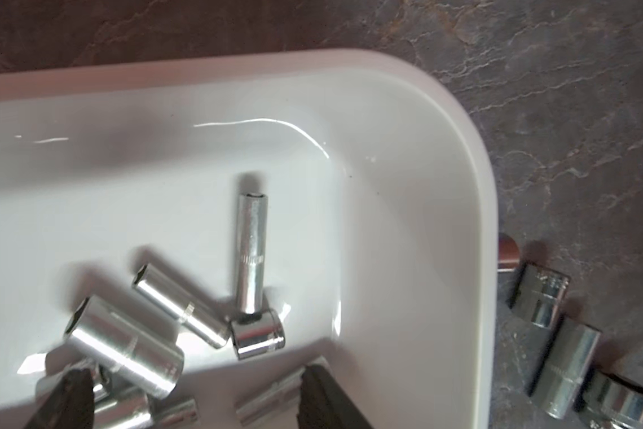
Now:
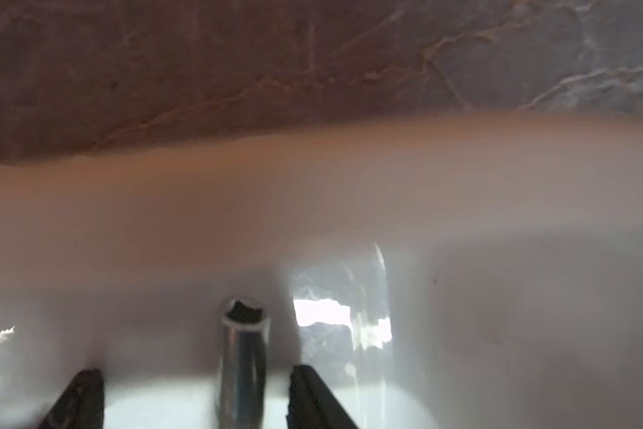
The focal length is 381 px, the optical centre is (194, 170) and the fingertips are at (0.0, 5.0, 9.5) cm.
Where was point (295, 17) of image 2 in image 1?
[277, 39]
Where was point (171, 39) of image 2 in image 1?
[215, 48]
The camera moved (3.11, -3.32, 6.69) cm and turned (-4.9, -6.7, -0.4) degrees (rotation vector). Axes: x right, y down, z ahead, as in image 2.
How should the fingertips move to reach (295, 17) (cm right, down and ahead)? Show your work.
In image 1: (277, 39)
Lens distortion: small
With the camera's turn undone = (277, 39) rotated by (4.9, 6.7, 0.4) degrees = (330, -3)
Disparity in x = 330 - 295 = 35 px
Pixels from centre = 330 - 194 = 136 px
Depth = (focal length × move right - pixels from centre × move ahead) / disparity = (381 × 3.11 - 136 × 6.69) / 35 = (1184.91 - 909.84) / 35 = 275.07 / 35 = 7.9 cm
Right of the camera ≈ 2.0 cm
Down from the camera ≈ -3.0 cm
Offset = (right, down, depth) - fingertips = (2.0, -3.0, 7.9) - (0.0, 5.0, 9.5) = (2.0, -8.0, -1.6) cm
Would the fingertips close on that exact spot? no
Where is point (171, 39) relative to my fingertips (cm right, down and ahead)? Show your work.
In image 1: (215, 48)
Lens distortion: small
With the camera's turn undone = (215, 48) rotated by (4.9, 6.7, 0.4) degrees = (263, 9)
Disparity in x = 263 - 171 = 92 px
Pixels from centre = 263 - 194 = 69 px
Depth = (focal length × move right - pixels from centre × move ahead) / disparity = (381 × 3.11 - 69 × 6.69) / 92 = (1184.91 - 461.61) / 92 = 723.3 / 92 = 7.9 cm
Right of the camera ≈ -0.5 cm
Down from the camera ≈ -2.5 cm
Offset = (right, down, depth) - fingertips = (-0.5, -2.5, 7.9) - (0.0, 5.0, 9.5) = (-0.5, -7.5, -1.6) cm
Would the fingertips close on that exact spot? no
